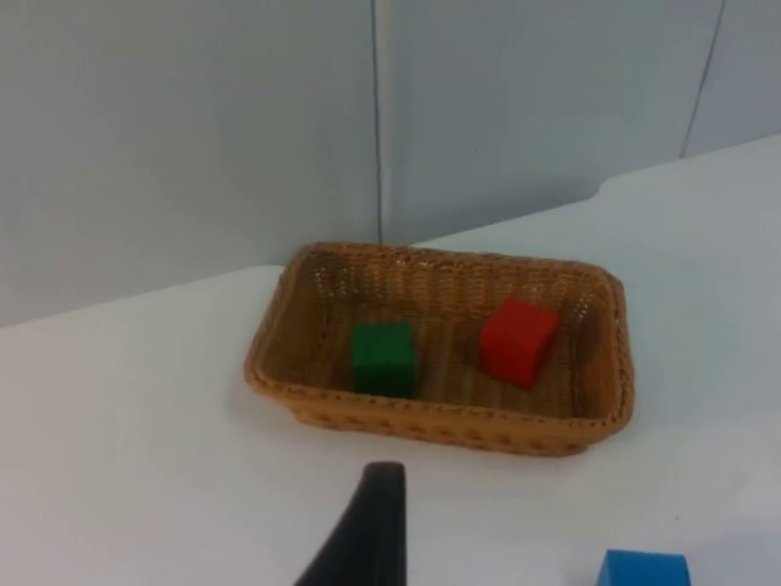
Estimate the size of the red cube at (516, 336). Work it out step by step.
Physical size ≈ 6.7 cm
Edge pixels: (499, 379), (529, 304)
Apparent size = sqrt((529 - 499)^2 + (379 - 304)^2) = 81 px
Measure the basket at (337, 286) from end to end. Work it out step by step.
Physical size ≈ 29.2 cm
Edge pixels: (259, 331), (632, 365)
Apparent size = sqrt((632 - 259)^2 + (365 - 331)^2) = 375 px
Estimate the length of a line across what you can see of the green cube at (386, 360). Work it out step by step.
Physical size ≈ 4.9 cm
Edge pixels: (352, 360), (415, 360)
Apparent size = 415 - 352 = 63 px
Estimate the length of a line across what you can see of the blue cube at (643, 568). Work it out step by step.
Physical size ≈ 5.2 cm
Edge pixels: (602, 568), (687, 568)
Apparent size = 687 - 602 = 85 px
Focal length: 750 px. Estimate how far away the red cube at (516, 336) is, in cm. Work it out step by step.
Distance = focal length * physical size / apparent size = 750 * 6.7 / 81 = 62.0 cm
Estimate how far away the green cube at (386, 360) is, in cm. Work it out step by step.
Distance = focal length * physical size / apparent size = 750 * 4.9 / 63 = 58.3 cm
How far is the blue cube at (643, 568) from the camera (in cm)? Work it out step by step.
Distance = focal length * physical size / apparent size = 750 * 5.2 / 85 = 45.9 cm
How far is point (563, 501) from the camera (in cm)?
56.0
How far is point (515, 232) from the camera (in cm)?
81.2
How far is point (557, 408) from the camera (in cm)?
61.2
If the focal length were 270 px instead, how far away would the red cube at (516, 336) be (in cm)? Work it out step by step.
Distance = focal length * physical size / apparent size = 270 * 6.7 / 81 = 22.3 cm
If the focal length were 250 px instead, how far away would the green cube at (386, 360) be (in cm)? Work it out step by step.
Distance = focal length * physical size / apparent size = 250 * 4.9 / 63 = 19.4 cm
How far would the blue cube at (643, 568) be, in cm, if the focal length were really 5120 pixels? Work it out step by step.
Distance = focal length * physical size / apparent size = 5120 * 5.2 / 85 = 313.2 cm
